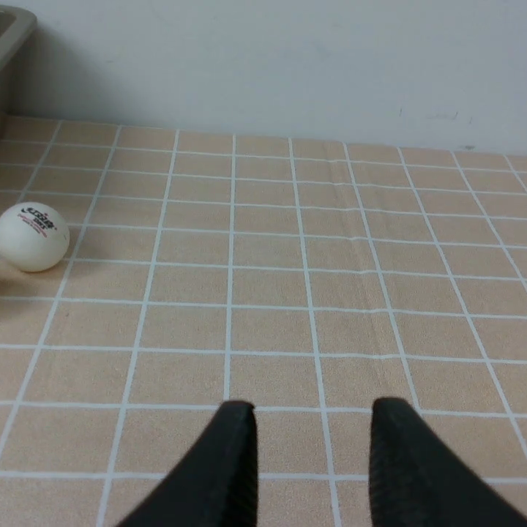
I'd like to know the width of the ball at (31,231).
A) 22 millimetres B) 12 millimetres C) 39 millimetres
C
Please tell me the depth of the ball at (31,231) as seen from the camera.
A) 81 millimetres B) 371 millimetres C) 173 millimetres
B
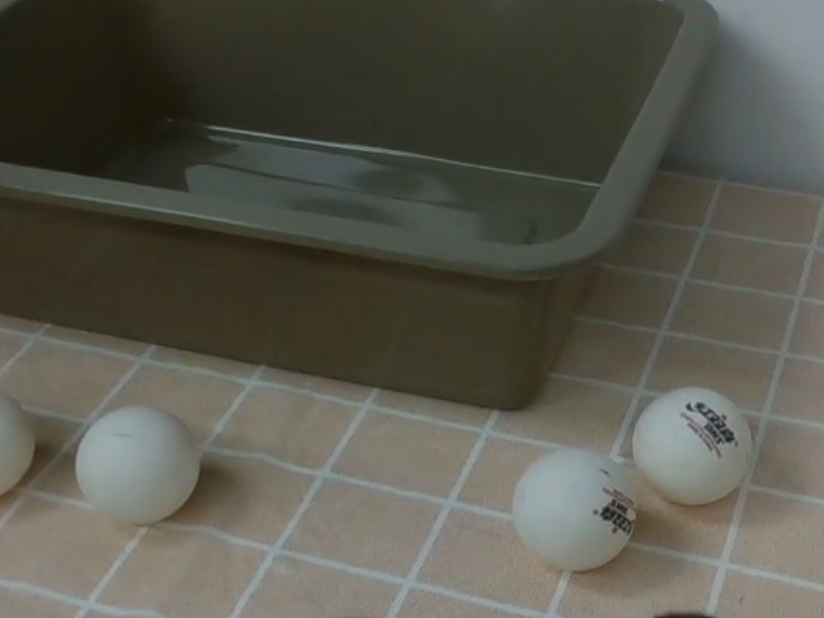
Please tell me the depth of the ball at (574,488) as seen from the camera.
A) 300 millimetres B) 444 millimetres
B
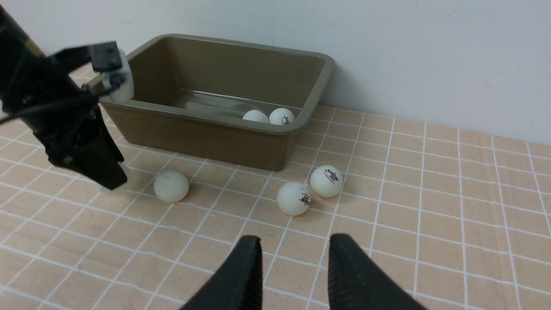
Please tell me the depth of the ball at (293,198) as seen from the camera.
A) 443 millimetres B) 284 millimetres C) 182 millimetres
A
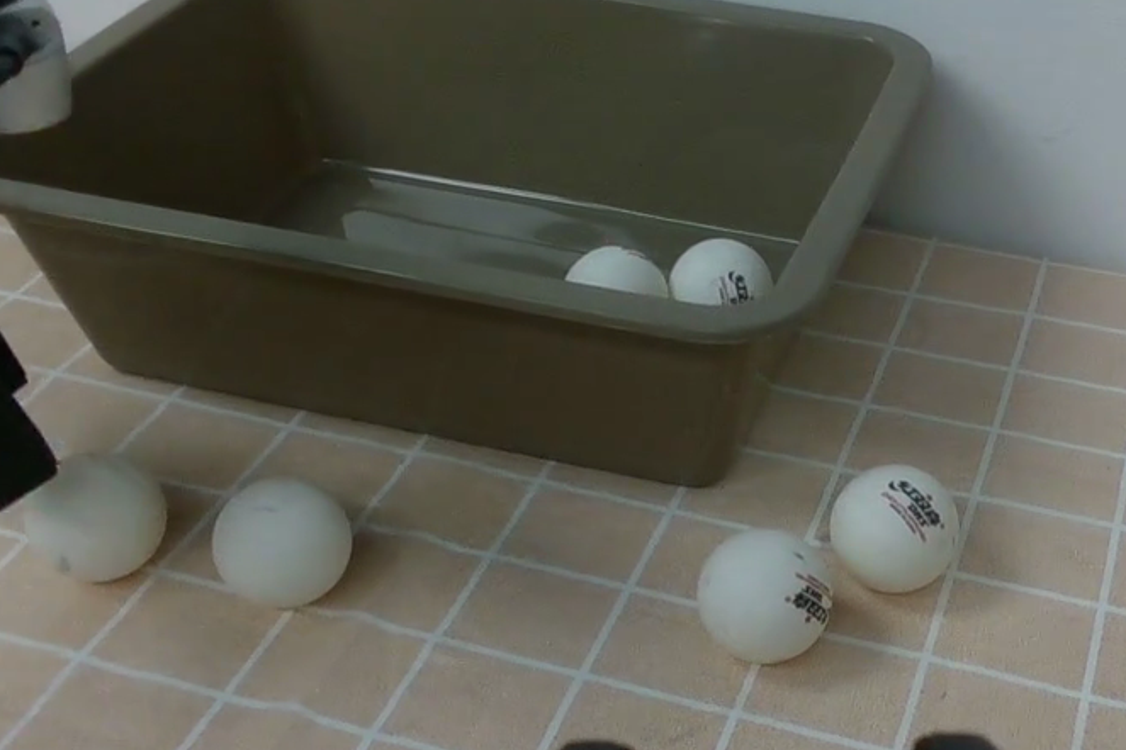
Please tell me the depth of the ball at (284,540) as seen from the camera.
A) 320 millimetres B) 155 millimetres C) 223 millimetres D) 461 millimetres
D
